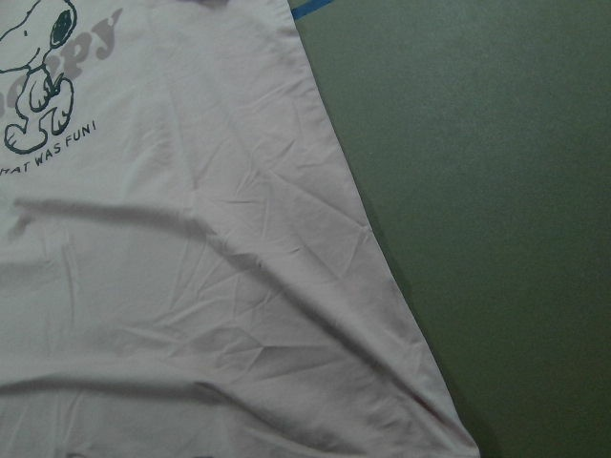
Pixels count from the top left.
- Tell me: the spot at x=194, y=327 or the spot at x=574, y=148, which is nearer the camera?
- It looks like the spot at x=574, y=148 is nearer.
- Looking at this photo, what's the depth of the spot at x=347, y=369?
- It's roughly 0.248 meters from the lens.
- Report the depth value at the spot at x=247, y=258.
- Estimated at 0.287 meters.
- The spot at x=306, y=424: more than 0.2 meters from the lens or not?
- Yes
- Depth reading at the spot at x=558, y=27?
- 0.254 meters, roughly.
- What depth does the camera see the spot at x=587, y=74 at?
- Estimated at 0.242 meters.
